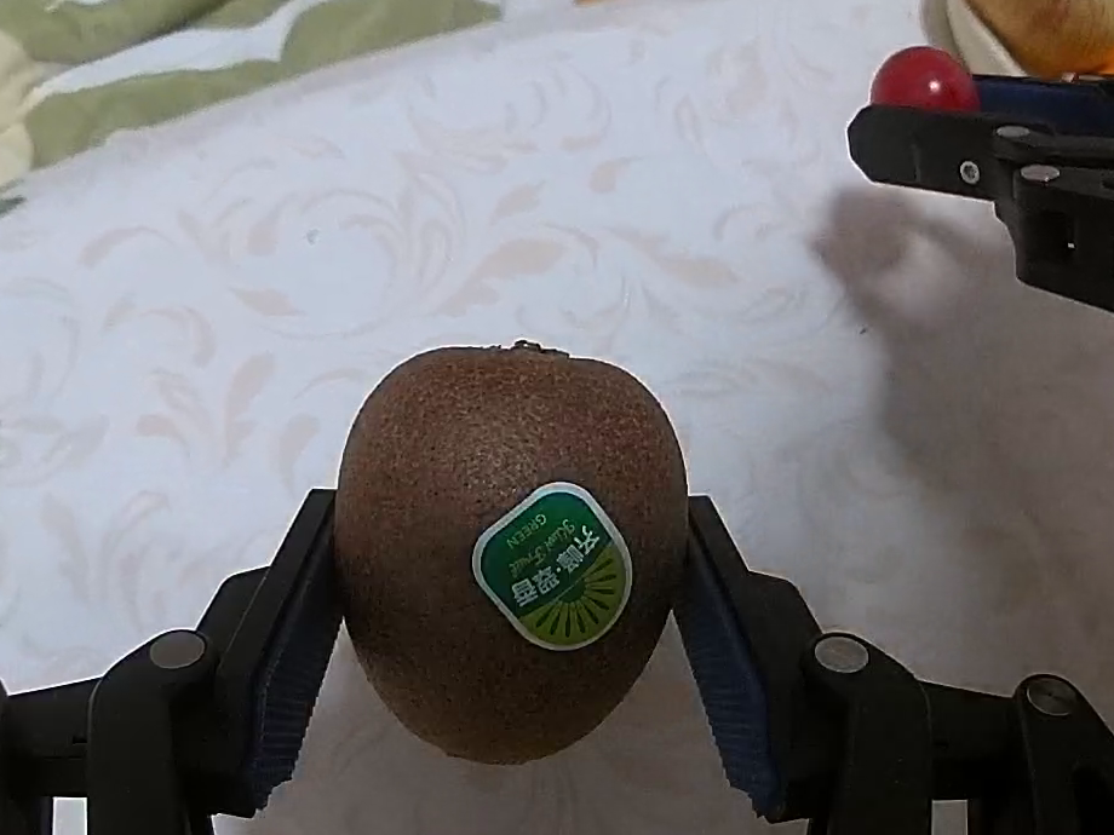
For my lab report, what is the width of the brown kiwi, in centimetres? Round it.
5 cm
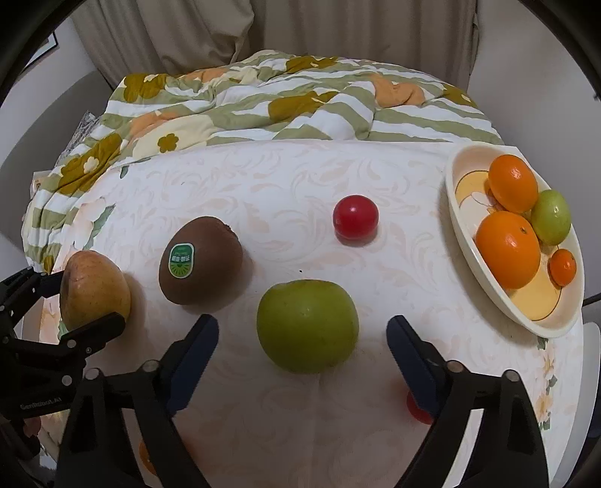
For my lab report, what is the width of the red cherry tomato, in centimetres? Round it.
3 cm
